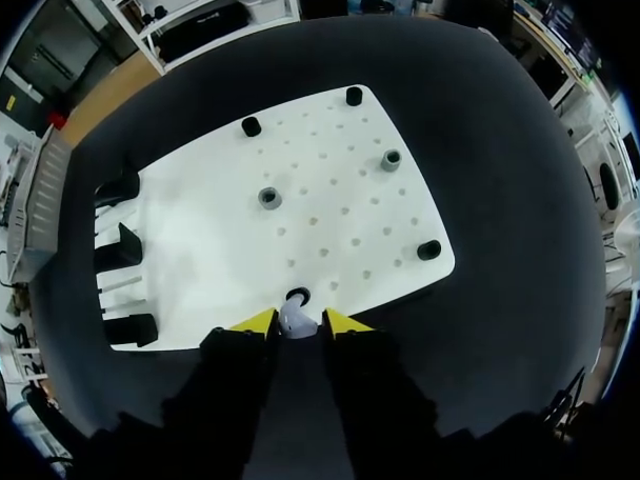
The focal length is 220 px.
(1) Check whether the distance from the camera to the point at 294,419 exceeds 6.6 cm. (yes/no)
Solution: Yes.
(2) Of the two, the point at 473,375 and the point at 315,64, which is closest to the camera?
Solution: The point at 473,375.
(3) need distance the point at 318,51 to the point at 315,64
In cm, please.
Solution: 2.8 cm.
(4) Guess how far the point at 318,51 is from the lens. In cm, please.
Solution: 16.9 cm.
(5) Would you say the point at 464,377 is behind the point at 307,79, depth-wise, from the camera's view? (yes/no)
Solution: No.
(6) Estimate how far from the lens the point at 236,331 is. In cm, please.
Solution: 8.2 cm.
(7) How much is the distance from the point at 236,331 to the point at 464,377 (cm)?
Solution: 16.1 cm.
